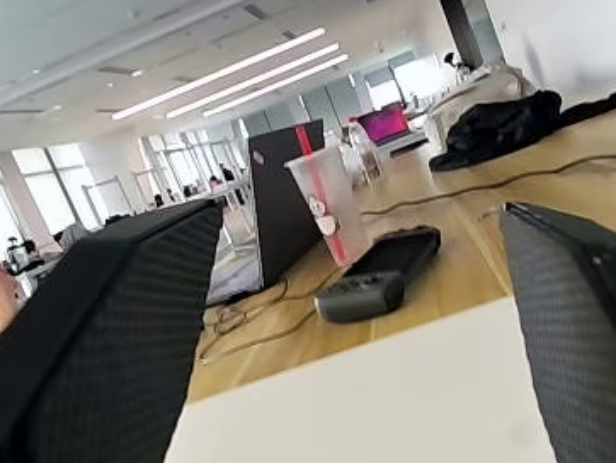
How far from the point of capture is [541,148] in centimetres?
93.8

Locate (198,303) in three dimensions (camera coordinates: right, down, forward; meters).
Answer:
(-0.019, 0.013, 0.096)

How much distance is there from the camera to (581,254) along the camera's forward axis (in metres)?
0.066

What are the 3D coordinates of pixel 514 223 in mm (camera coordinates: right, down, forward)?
(37, -1, 89)

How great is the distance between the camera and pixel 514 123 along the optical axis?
1176 millimetres

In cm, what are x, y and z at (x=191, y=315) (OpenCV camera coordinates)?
(-2.0, 1.4, 9.4)

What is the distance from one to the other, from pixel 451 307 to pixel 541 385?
39.9cm

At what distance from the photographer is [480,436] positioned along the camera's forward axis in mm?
291

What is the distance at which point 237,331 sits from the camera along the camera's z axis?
2.199 feet

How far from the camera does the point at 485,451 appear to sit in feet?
0.916

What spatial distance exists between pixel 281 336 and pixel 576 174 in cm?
46.3

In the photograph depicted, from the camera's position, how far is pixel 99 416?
6.9cm

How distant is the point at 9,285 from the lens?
1130 millimetres

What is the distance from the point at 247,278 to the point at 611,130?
683 mm

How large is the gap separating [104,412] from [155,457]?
0.016 meters

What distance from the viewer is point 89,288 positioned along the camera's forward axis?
0.070 m
